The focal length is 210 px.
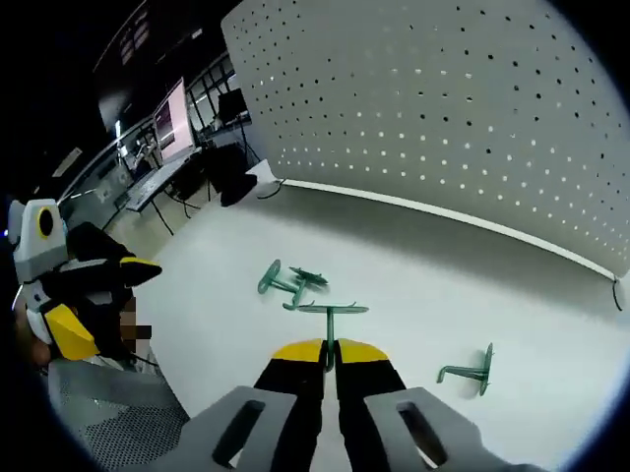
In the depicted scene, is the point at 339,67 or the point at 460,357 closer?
the point at 460,357

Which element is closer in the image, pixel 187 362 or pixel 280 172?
pixel 187 362

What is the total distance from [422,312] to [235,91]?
303.4 centimetres

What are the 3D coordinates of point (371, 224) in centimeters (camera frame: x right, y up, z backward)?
(5.7, 2.2, -26.5)

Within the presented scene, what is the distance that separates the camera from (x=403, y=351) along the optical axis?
149 mm

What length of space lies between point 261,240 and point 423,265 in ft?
0.72

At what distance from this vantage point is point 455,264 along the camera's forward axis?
193mm

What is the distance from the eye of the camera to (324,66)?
185 mm

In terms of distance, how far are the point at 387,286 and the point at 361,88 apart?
222 millimetres

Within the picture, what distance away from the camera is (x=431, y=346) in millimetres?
144

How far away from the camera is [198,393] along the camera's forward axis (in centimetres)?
14.3

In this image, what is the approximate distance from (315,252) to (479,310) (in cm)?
19.6

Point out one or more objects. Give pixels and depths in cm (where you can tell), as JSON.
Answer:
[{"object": "thin green hook", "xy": [333, 312]}, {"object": "white perforated mounting plate", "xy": [443, 108], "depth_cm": 15.5}]

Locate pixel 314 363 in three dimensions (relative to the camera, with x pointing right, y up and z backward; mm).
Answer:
(-5, -51, -76)

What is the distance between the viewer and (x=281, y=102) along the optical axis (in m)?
0.26

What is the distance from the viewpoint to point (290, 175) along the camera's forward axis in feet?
1.23

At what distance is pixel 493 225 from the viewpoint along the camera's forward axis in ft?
0.69

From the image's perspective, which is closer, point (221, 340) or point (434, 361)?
point (434, 361)
